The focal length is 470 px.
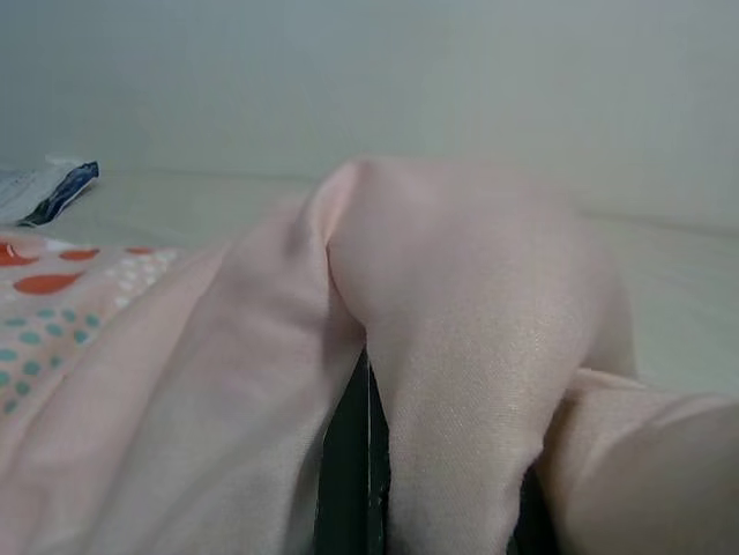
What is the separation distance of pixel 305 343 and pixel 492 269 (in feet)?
0.159

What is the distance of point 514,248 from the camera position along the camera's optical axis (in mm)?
88

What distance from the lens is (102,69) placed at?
909 mm

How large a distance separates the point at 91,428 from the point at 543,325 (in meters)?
0.126

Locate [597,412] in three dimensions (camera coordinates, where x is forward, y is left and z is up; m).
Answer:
(0.076, -0.037, -0.023)

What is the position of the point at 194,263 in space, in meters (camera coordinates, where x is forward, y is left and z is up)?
(0.180, 0.067, 0.004)

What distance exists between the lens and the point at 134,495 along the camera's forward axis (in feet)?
0.310

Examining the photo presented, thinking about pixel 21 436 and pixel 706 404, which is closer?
pixel 706 404

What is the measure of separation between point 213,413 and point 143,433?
0.070ft

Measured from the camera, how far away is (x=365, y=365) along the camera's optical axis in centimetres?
8.0

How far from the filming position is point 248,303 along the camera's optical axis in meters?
0.129

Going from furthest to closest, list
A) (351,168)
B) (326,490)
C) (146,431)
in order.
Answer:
(351,168), (146,431), (326,490)

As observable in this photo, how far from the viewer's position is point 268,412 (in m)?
0.097

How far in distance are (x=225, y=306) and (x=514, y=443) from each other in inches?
3.77

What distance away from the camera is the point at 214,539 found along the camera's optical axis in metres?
0.079

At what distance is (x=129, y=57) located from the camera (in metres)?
0.892

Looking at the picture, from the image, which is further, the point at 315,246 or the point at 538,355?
the point at 315,246

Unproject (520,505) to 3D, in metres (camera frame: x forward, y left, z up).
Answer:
(0.061, -0.020, -0.030)

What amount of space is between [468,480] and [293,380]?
1.98 inches

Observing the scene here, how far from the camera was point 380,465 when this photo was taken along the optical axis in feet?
0.217

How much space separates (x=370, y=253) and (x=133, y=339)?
0.311 feet

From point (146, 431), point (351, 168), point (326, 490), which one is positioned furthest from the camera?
point (351, 168)

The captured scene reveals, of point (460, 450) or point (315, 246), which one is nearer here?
point (460, 450)
